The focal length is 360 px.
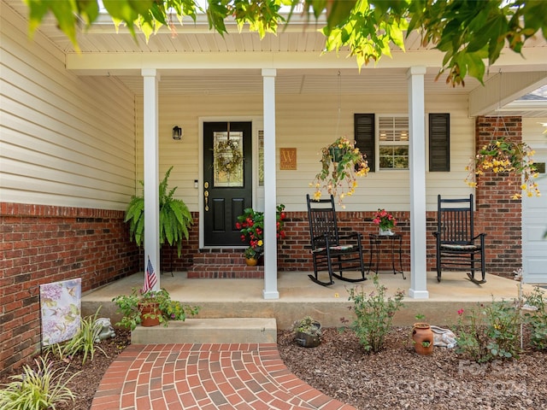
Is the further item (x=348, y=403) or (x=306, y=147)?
(x=306, y=147)

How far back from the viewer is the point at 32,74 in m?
3.02

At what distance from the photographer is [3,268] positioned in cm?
263

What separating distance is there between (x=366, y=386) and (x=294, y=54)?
302 centimetres

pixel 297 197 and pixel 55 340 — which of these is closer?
pixel 55 340

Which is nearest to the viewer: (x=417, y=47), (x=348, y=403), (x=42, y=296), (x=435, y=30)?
(x=435, y=30)

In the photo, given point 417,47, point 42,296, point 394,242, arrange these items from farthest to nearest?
point 394,242, point 417,47, point 42,296

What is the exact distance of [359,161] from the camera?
4.01m

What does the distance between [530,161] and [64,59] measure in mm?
5122

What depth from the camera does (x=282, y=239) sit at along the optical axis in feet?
17.0

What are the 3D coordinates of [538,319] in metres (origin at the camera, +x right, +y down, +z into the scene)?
(2.17, 0.94, 2.91)

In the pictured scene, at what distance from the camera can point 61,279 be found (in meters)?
3.34

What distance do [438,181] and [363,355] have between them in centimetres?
333

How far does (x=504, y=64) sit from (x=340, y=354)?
3.24m

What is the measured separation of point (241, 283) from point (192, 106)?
8.85 ft

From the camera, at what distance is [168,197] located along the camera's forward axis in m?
4.64

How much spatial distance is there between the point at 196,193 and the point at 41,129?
2.31 metres

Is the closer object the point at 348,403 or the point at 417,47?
the point at 348,403

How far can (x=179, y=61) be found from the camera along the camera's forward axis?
3613 mm

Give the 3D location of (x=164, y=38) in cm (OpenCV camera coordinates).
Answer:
(-103, -157, 336)

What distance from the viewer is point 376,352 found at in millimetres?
2840

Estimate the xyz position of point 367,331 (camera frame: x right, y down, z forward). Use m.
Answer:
(0.74, 1.00, 2.81)

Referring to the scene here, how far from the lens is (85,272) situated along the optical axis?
149 inches
